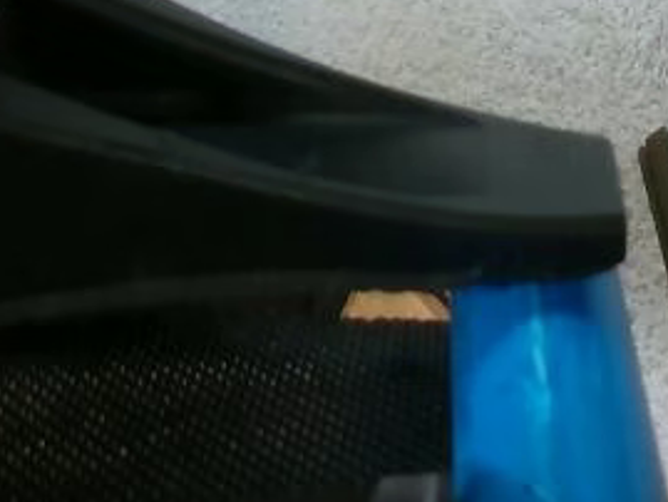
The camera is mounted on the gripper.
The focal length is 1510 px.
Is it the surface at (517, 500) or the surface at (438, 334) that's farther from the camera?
surface at (438, 334)

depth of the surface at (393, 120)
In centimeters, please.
16

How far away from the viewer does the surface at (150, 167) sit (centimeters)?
13

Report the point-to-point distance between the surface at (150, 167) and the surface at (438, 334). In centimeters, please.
5

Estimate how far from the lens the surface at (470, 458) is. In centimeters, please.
12

